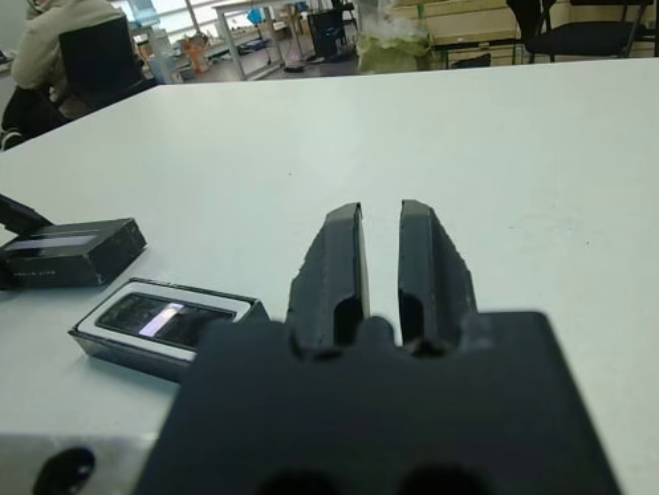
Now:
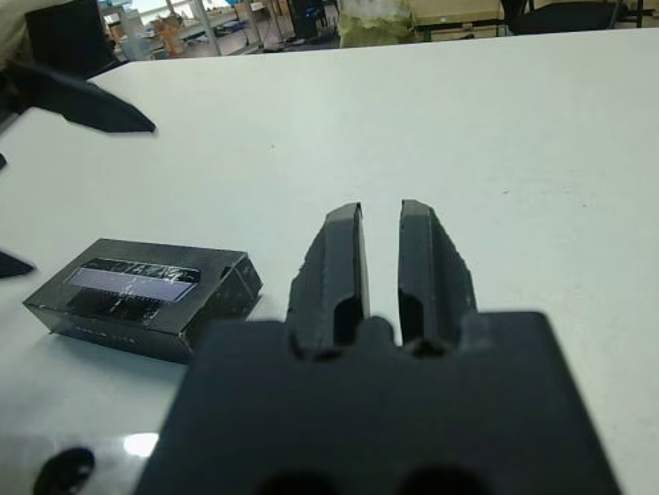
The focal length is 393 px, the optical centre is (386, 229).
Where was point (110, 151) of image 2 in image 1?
[139, 175]
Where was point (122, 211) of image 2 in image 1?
[150, 236]
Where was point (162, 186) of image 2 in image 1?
[187, 211]
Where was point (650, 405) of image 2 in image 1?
[642, 446]
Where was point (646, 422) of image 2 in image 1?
[637, 463]
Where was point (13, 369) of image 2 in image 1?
[48, 388]
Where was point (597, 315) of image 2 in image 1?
[596, 354]
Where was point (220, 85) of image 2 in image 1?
[243, 110]
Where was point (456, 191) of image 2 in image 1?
[465, 224]
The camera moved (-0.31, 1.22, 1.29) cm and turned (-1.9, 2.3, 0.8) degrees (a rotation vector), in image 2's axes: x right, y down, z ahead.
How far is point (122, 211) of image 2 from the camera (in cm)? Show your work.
In image 1: (150, 236)
Lens distortion: small
Corrected for the turn = (150, 236) rotated by (1.9, -2.3, -0.8) degrees = (128, 226)
Disparity in y = 226 - 211 = 15 px
Pixels from centre = 226 - 229 = -3 px
Depth = (focal length · move down - pixels from centre · move ahead) / disparity = (393 · 1.22 - (-3) · 1.29) / 15 = (479.46 - (-3.87)) / 15 = 483.33 / 15 = 32.2 cm
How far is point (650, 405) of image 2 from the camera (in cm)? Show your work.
In image 1: (642, 446)
Lens distortion: small
Corrected for the turn = (642, 446) rotated by (1.9, -2.3, -0.8) degrees = (619, 421)
Disparity in x = 619 - 650 = -31 px
Pixels from centre = 619 - 386 = 233 px
Depth = (focal length · move right - pixels from centre · move ahead) / disparity = (393 · (-0.31) - 233 · 1.29) / (-31) = (-121.83 - 300.57) / (-31) = -422.4 / (-31) = 13.6 cm
